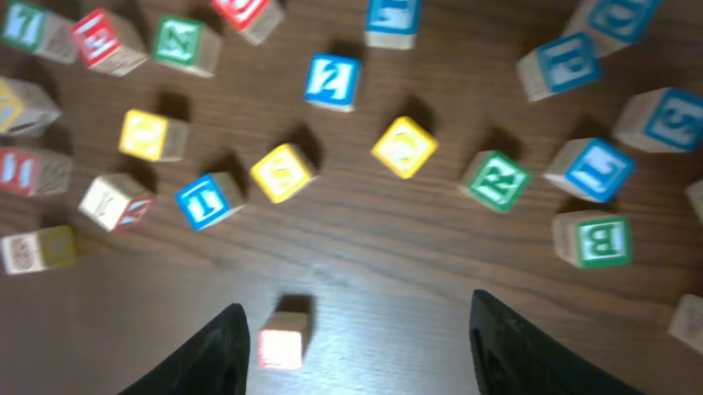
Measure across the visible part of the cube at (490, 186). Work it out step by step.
Physical size ≈ 3.3 cm
Edges: (480, 202), (509, 158)
Size in pixels = √((509 - 480)² + (202 - 158)²) = 53 px
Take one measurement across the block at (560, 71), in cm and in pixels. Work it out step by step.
Physical size ≈ 3.0 cm
Edges: (549, 43), (567, 90)
Size in pixels = √((567 - 549)² + (90 - 43)²) = 50 px
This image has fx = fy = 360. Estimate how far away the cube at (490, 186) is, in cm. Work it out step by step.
Distance = focal length · physical size / size in pixels = 360 · 3.3 / 53 = 22.4 cm
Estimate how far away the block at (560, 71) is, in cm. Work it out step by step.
Distance = focal length · physical size / size in pixels = 360 · 3.0 / 50 = 21.6 cm
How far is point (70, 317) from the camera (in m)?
0.304
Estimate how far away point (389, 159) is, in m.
0.230
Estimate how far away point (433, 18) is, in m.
0.247
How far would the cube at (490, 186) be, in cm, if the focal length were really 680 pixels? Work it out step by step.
Distance = focal length · physical size / size in pixels = 680 · 3.3 / 53 = 42.3 cm
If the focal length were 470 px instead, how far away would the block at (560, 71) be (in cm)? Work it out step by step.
Distance = focal length · physical size / size in pixels = 470 · 3.0 / 50 = 28.2 cm
